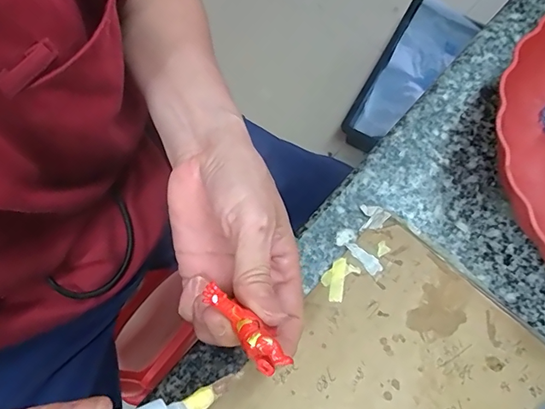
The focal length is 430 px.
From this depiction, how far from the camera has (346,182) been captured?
293 millimetres

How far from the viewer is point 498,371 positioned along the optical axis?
0.247 m

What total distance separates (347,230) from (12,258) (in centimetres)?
21.2

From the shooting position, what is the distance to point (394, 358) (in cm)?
25.1

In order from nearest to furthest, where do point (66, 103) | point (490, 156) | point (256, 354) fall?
1. point (256, 354)
2. point (66, 103)
3. point (490, 156)

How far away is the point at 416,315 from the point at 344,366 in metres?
0.053

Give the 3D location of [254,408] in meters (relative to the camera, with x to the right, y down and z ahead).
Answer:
(-0.010, 0.116, 0.244)

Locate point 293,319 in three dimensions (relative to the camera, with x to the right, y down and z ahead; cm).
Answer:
(1.2, 6.2, 23.2)

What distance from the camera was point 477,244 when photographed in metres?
0.279

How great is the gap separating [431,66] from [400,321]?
994 millimetres

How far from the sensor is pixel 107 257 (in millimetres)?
366

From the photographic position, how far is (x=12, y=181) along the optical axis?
0.704ft

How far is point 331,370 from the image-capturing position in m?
0.250

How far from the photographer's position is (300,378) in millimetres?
249

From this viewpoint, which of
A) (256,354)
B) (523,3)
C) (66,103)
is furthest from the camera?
(523,3)

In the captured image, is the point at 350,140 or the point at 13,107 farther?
the point at 350,140

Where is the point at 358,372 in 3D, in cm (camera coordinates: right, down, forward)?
(5.0, 9.7, 25.0)

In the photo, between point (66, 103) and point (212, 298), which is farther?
point (66, 103)

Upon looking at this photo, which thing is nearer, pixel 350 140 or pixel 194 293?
pixel 194 293

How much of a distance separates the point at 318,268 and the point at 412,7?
1035 mm

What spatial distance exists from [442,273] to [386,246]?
0.037m

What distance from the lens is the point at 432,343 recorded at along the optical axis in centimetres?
25.2

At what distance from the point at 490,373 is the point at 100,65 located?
278mm
